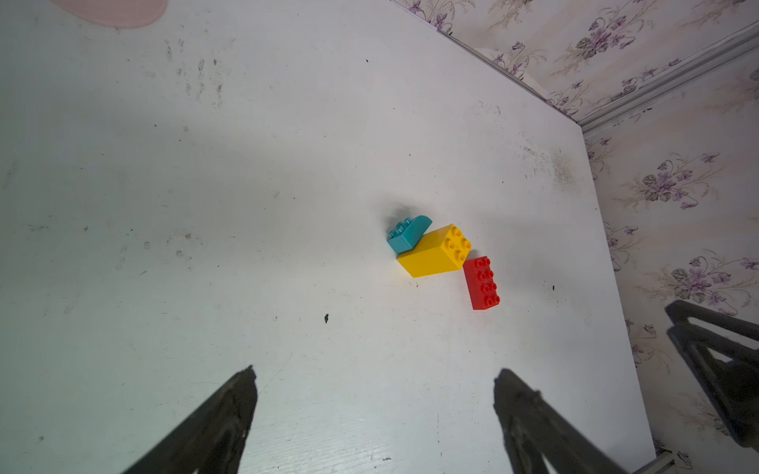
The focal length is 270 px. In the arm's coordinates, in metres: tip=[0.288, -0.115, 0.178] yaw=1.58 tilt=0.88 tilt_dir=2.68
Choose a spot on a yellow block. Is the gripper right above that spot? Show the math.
Yellow block: pixel (435, 252)
Going straight down, the gripper lands at: (282, 344)
Offset right in the picture ≈ 0.129 m
Offset up in the picture ≈ 0.080 m
Picture right, in the arm's axes = (cos(yaw), sin(yaw)) = (cos(1.58), sin(1.58)) = (-0.009, 1.000)
Picture up, in the arm's axes = (-sin(yaw), cos(yaw)) = (-1.000, -0.009)
Move = offset right × picture right + offset up × picture up = 0.129 × (-0.009, 1.000) + 0.080 × (-1.000, -0.009) = (-0.081, 0.128) m
Target = tip + move = (0.288, -0.115) + (-0.081, 0.128) = (0.207, 0.013) m
Length of the move = √((-0.081)² + 0.128²) = 0.151 m
Lined up (within 0.02 m)? 0.151 ≥ 0.02, so no
